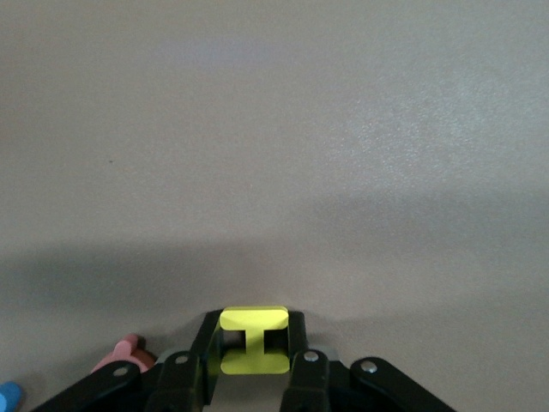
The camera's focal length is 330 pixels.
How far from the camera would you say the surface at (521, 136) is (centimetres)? Around 15.5 centimetres.
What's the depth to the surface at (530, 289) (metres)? Around 0.155 metres.
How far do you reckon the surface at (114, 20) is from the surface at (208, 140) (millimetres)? Around 73 millimetres.
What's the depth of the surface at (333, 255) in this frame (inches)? Around 6.1 inches.
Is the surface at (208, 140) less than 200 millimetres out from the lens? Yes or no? Yes.
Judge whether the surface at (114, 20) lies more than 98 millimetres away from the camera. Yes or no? Yes.
